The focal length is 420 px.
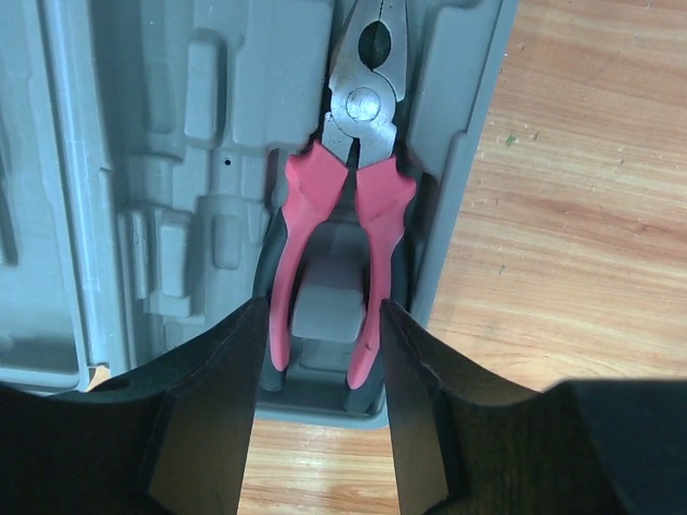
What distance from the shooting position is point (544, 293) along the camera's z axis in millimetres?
186

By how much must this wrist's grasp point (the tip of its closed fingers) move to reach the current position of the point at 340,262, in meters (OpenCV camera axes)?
(0.007, -0.017, 0.019)

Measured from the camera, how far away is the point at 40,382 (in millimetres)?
176

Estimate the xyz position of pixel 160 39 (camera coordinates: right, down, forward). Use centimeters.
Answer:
(-5.9, -7.0, 13.5)

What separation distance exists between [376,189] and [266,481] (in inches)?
7.47

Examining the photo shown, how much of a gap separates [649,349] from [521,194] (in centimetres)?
11.0

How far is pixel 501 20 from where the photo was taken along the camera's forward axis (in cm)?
11.8

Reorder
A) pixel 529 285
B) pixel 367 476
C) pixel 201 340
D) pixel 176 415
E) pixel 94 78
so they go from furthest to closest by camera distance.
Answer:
pixel 367 476, pixel 529 285, pixel 94 78, pixel 201 340, pixel 176 415

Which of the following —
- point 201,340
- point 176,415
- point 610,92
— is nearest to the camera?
point 176,415

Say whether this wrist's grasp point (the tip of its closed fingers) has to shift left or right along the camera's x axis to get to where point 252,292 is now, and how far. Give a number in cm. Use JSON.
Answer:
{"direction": "left", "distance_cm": 2.7}

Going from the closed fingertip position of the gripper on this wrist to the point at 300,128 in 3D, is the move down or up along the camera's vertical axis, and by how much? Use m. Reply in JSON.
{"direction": "up", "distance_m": 0.061}

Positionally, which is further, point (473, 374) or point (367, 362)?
point (367, 362)

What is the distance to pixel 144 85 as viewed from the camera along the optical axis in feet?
0.45

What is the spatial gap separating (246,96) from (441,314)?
4.87 inches

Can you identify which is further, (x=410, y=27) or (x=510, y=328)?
(x=510, y=328)

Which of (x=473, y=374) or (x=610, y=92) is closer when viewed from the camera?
(x=473, y=374)

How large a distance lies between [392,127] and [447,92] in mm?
19

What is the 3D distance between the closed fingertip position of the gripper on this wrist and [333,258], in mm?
27

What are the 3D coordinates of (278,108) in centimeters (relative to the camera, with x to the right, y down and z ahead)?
(-2.0, -4.6, 13.3)

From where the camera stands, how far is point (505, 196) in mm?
167

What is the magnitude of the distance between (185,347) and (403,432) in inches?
2.19

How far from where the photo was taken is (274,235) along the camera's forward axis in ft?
0.49

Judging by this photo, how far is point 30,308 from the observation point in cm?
17.9

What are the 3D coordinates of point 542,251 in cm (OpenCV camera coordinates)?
(8.6, -0.1, 17.7)

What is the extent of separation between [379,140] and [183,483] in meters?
0.11

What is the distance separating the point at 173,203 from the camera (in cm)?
15.2

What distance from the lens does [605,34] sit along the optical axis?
0.466 feet
